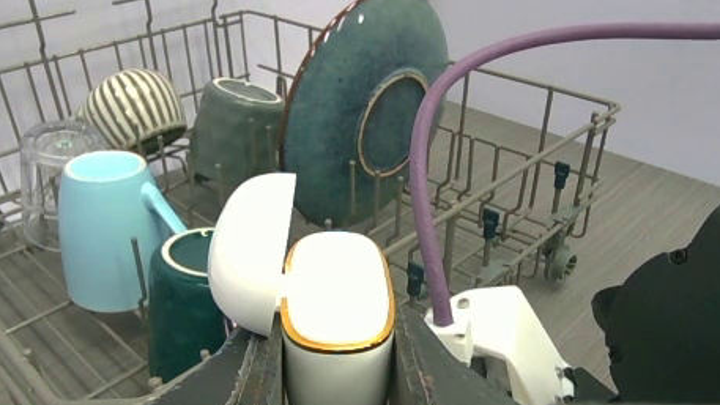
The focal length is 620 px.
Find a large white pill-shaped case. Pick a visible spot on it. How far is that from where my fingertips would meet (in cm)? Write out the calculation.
Where the fingertips would meet: pixel (339, 318), depth ≈ 14.9 cm
Large white pill-shaped case: pixel (328, 286), depth ≈ 12.5 cm
Forward = object depth - fingertip depth = 12.5 - 14.9 = -2.4 cm
Right of the fingertips ≈ -0.2 cm
Down from the fingertips ≈ -1.0 cm
Straight-line distance = √(forward² + right² + down²) = √((-2.4)² + (-0.2)² + (-1.0)²) = 2.6 cm
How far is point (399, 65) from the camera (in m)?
0.495
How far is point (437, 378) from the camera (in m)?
0.096
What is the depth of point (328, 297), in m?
0.122
